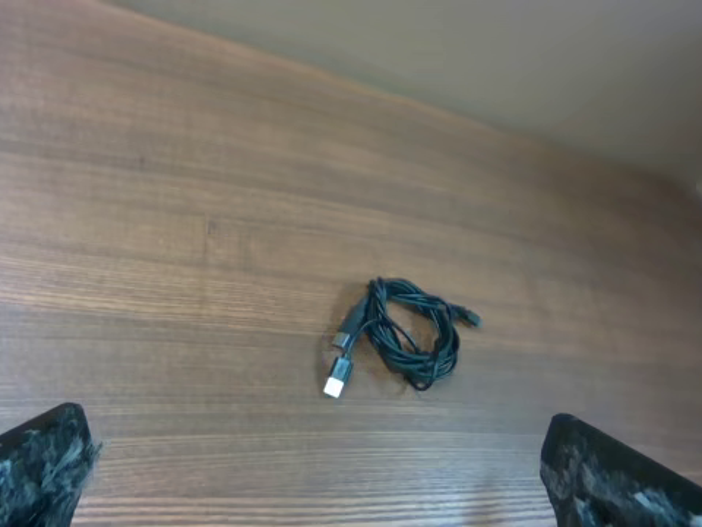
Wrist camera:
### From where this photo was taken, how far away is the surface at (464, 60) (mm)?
652 mm

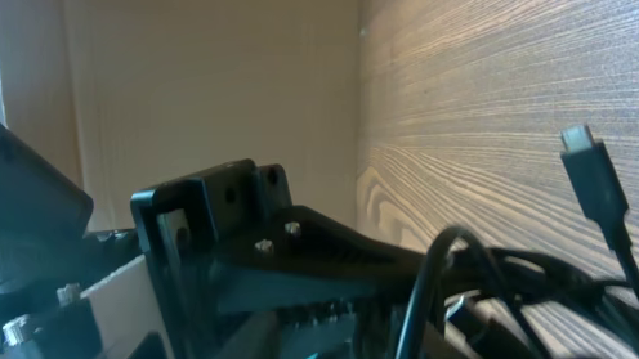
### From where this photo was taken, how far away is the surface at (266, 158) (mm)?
935 mm

